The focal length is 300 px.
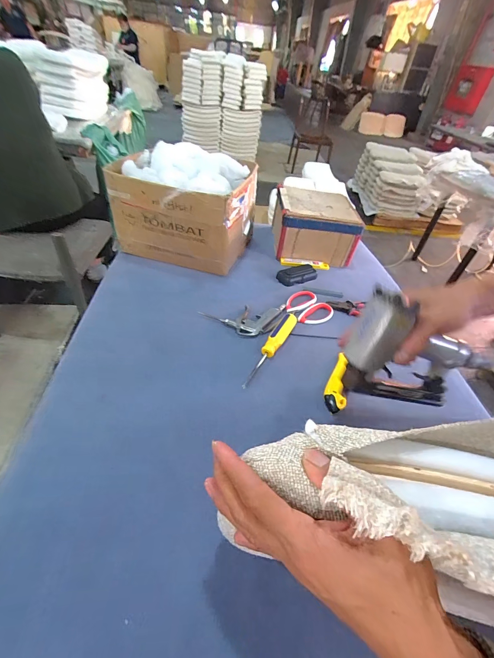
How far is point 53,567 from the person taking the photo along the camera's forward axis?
1.063ft

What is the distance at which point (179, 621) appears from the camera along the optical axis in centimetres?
30.3

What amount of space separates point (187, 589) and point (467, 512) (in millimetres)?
286

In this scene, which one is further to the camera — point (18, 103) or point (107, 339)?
point (18, 103)

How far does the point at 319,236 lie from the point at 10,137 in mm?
1418

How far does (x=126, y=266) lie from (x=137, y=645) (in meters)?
0.68

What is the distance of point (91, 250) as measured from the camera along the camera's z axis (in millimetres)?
1451

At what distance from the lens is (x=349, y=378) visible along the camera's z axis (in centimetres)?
37.4

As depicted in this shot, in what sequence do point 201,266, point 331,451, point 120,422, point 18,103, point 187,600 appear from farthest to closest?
point 18,103 > point 201,266 > point 120,422 > point 187,600 > point 331,451

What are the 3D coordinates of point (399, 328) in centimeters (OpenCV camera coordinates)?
(17.0, 0.0, 33.1)

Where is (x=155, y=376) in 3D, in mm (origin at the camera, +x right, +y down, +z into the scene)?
(-155, 81, 505)

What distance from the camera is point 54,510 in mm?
357

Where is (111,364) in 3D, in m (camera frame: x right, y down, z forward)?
(-0.233, 0.061, 0.513)

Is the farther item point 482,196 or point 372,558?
point 482,196

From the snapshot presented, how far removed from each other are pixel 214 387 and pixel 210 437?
0.289ft

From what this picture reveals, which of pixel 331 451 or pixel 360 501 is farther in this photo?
pixel 331 451

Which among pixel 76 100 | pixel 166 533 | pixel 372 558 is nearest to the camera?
pixel 372 558

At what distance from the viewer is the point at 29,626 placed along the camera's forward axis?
11.55 inches

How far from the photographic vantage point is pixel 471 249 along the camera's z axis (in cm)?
180.3

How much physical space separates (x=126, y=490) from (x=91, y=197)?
1773 millimetres

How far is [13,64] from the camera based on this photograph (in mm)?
1113

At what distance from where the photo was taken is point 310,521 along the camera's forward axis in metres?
0.18

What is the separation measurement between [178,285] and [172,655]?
0.57m
